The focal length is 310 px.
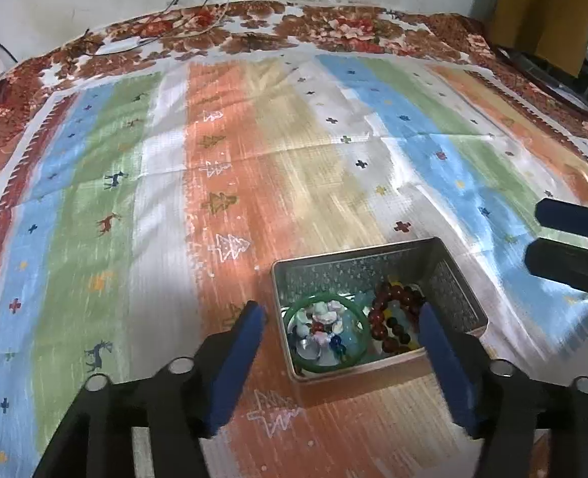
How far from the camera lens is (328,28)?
0.815 metres

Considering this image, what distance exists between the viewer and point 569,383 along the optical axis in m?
0.189

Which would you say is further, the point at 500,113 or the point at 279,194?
the point at 500,113

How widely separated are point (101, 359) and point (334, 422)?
0.659 ft

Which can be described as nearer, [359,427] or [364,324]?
[359,427]

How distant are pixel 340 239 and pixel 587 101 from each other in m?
1.175

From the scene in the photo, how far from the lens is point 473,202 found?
373mm

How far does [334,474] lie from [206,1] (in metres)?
1.205

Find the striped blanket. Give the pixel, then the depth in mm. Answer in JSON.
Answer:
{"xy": [235, 150], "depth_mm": 417}

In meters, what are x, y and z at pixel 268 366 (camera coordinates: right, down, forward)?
(-0.023, 0.102, 0.233)

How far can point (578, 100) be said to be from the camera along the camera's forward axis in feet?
2.277

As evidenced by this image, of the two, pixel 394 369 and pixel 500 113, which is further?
pixel 500 113

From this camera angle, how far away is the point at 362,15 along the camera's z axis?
34.51 inches

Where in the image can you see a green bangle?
[293, 315]

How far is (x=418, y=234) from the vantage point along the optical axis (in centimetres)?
32.8

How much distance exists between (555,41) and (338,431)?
128.0cm

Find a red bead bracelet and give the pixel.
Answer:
(381, 303)

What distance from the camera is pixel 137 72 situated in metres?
0.608

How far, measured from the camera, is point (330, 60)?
2.227 feet

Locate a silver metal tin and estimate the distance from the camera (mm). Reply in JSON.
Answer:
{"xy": [457, 286], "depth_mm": 216}

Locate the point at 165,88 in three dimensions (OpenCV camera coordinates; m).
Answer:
(-0.272, -0.298, 0.539)
